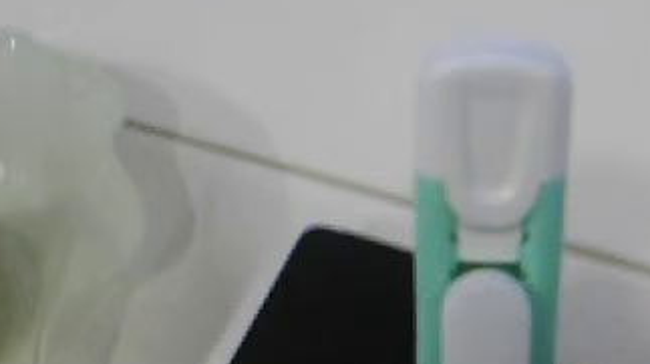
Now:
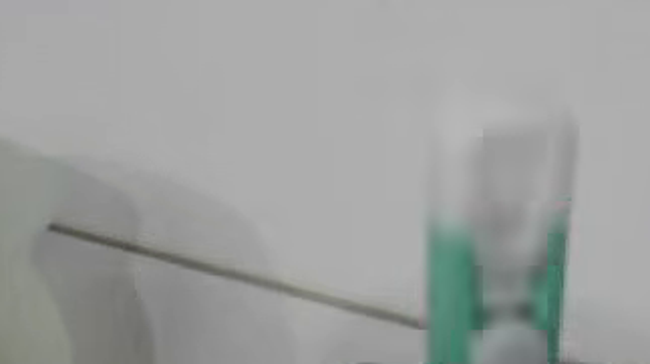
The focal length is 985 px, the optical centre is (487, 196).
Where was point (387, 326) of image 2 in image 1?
[358, 198]
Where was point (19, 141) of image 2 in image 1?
[85, 54]
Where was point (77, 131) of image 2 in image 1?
[128, 46]
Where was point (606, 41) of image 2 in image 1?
out of view
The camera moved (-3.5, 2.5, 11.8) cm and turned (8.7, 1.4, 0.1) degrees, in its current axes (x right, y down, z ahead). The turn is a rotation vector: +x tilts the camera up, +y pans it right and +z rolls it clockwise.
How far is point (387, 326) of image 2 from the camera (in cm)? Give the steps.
In image 1: (358, 198)
Lens distortion: small
With the camera's turn undone = (358, 198) rotated by (-8.7, -1.4, -0.1) degrees = (332, 349)
Disparity in x = 332 - 387 = -55 px
Pixels from centre = 332 - 487 = -155 px
Depth = (focal length · move right - pixels from centre · move ahead) / disparity = (985 · (-3.5) - (-155) · 11.8) / (-55) = (-3447.5 - (-1829)) / (-55) = -1618.5 / (-55) = 29.4 cm
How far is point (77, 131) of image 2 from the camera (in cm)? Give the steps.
In image 1: (128, 46)
Lens distortion: small
With the camera's turn undone = (128, 46) rotated by (-8.7, -1.4, -0.1) degrees = (105, 197)
Disparity in y = 197 - 131 = 66 px
Pixels from centre = 197 - 196 = 1 px
Depth = (focal length · move down - pixels from centre · move ahead) / disparity = (985 · 2.5 - 1 · 11.8) / 66 = (2462.5 - 11.8) / 66 = 2450.7 / 66 = 37.1 cm
